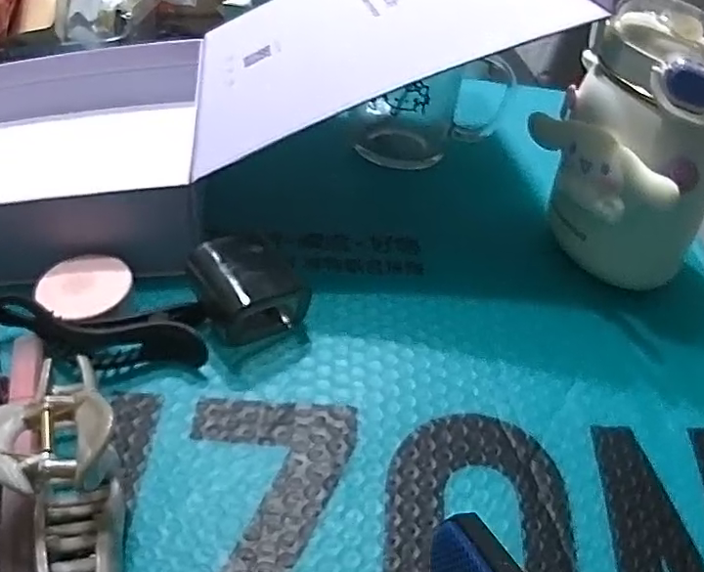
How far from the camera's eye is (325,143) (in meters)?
0.435

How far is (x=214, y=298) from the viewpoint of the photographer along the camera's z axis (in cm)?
26.6

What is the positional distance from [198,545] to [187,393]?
0.074 meters

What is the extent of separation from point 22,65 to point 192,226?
26.6 cm

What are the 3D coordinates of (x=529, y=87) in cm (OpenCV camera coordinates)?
(18.2, -19.2, 55.4)

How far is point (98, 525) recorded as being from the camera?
18.7 cm

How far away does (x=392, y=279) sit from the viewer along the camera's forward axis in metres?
0.327

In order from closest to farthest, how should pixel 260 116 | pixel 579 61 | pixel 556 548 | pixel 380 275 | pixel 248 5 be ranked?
pixel 556 548, pixel 260 116, pixel 380 275, pixel 248 5, pixel 579 61

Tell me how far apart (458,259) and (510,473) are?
137mm

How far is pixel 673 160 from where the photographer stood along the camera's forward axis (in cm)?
27.0

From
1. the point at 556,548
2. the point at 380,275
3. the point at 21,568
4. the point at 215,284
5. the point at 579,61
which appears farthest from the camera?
the point at 579,61

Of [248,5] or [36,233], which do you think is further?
[248,5]

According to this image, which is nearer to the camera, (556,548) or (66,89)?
(556,548)

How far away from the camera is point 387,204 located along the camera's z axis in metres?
0.380

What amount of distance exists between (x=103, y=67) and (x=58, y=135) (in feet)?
0.222

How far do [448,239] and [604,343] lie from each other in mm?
111

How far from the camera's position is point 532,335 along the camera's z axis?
0.306 meters

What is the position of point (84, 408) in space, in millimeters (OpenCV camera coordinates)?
(-88, 41, 183)

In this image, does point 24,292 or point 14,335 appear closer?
point 14,335

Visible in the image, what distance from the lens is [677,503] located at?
0.239 meters

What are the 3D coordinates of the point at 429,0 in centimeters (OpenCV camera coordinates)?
(5.3, -16.1, 31.7)

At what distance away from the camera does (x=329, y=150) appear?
42.7 centimetres

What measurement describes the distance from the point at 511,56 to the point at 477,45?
17.69 inches
